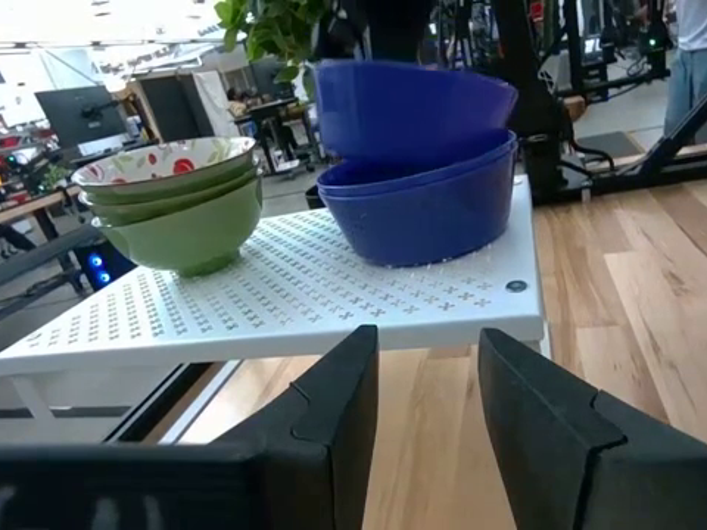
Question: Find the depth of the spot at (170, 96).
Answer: 407.5 centimeters.

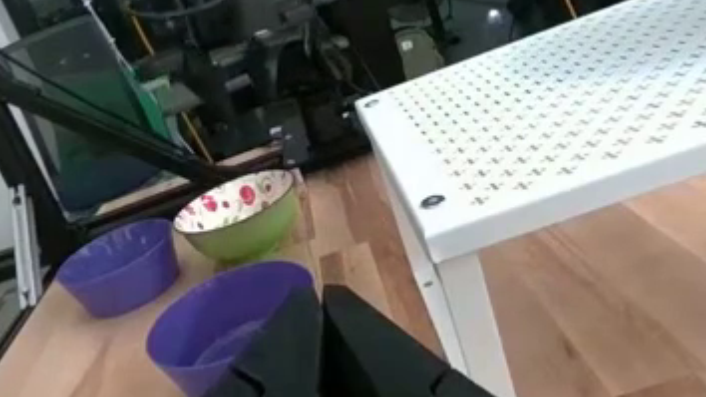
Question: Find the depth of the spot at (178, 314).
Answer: 46.3 centimeters.

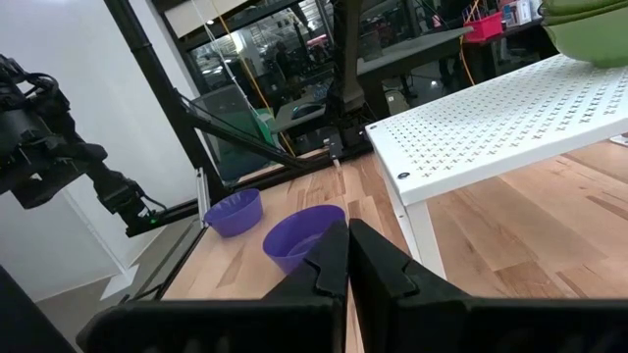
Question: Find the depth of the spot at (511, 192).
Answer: 41.0 centimeters.

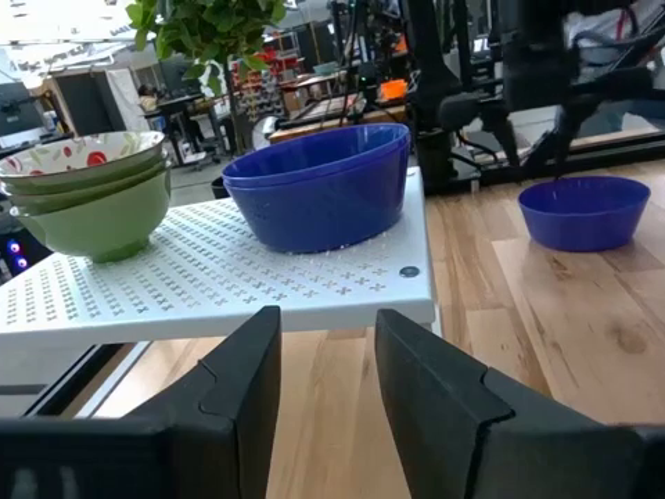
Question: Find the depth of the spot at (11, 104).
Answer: 317.3 centimeters.

